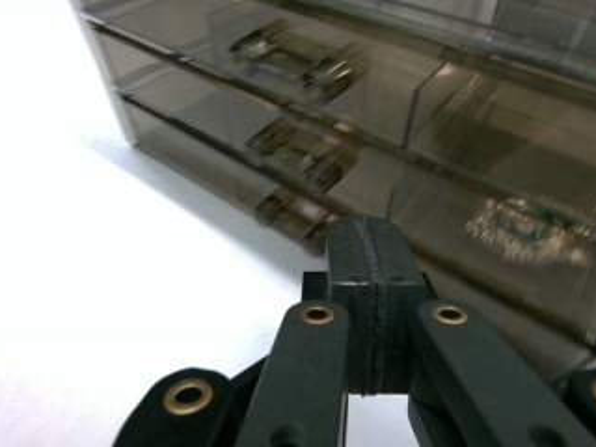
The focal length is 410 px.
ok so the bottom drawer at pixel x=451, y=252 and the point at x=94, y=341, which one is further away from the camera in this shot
point at x=94, y=341
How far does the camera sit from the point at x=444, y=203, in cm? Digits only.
11.3
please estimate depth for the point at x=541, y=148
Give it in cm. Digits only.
8.5
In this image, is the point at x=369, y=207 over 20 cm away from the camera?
No
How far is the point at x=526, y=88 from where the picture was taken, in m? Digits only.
0.079
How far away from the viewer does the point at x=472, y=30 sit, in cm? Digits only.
8.4
